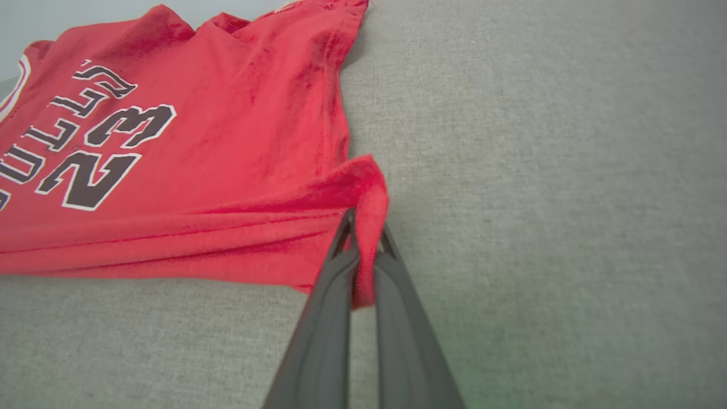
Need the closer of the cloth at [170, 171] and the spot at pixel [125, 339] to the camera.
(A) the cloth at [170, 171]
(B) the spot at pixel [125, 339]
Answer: (B) the spot at pixel [125, 339]
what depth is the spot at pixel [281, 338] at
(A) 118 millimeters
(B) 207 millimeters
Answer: (A) 118 millimeters
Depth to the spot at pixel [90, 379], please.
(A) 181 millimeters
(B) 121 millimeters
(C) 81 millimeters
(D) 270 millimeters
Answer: (B) 121 millimeters
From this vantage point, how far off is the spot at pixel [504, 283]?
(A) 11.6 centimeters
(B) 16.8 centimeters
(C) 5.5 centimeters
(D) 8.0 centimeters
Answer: (A) 11.6 centimeters
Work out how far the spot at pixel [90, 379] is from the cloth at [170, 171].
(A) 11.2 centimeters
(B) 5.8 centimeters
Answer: (A) 11.2 centimeters
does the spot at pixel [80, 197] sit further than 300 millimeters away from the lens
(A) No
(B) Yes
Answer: (A) No
